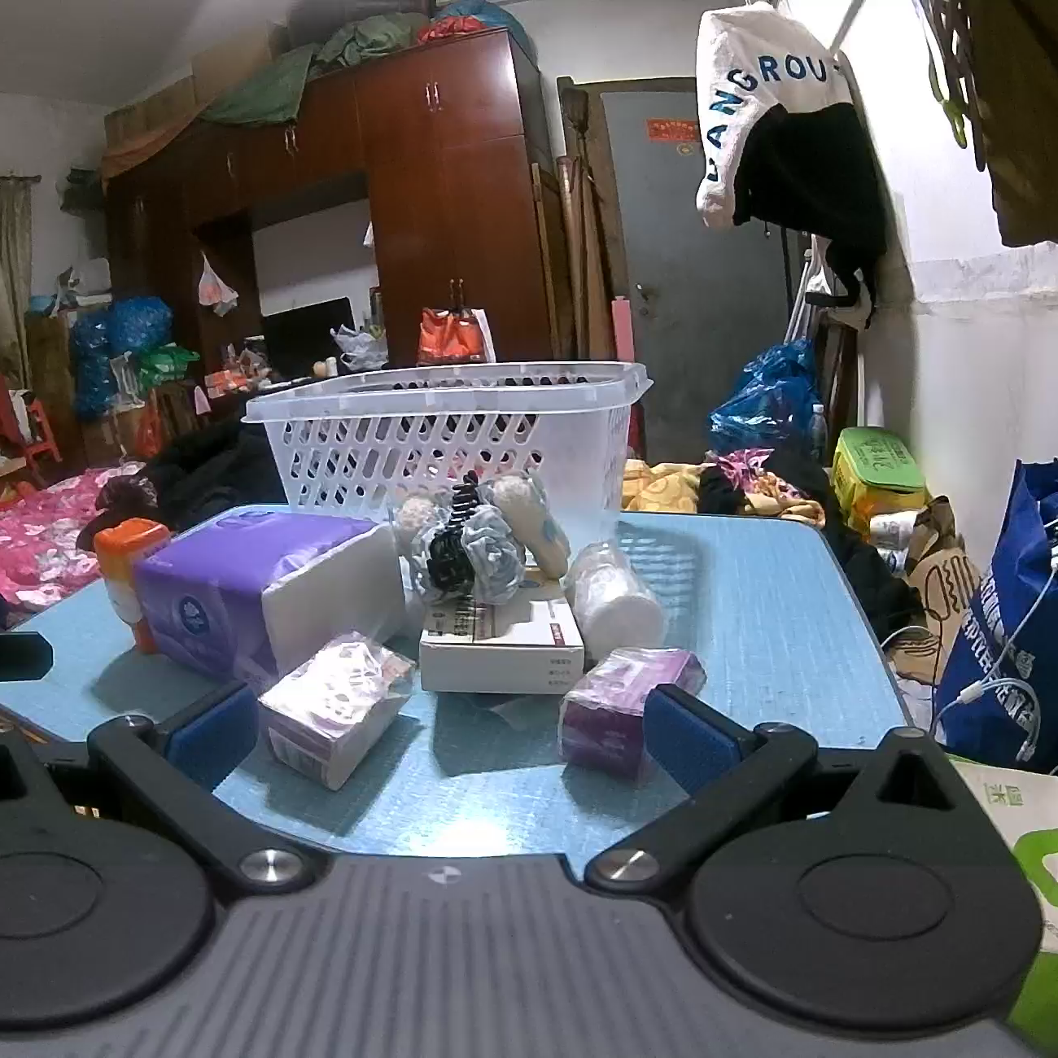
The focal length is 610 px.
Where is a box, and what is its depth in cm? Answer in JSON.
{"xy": [522, 644], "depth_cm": 25.1}
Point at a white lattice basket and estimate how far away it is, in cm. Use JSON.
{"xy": [354, 442], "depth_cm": 41.0}
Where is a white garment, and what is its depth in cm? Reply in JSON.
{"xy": [743, 63], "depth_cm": 93.0}
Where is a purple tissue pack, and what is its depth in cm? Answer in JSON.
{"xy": [603, 710], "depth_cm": 21.1}
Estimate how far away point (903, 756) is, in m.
0.065
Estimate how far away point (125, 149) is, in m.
2.815
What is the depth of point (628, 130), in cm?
224.3
